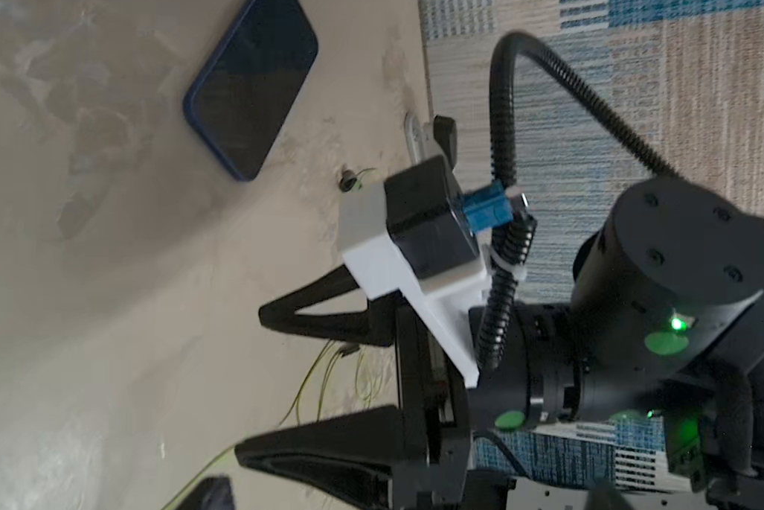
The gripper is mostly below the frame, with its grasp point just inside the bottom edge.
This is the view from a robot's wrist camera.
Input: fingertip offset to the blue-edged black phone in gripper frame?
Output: 4.5 inches left, then 0.5 inches up, then 10.6 inches forward.
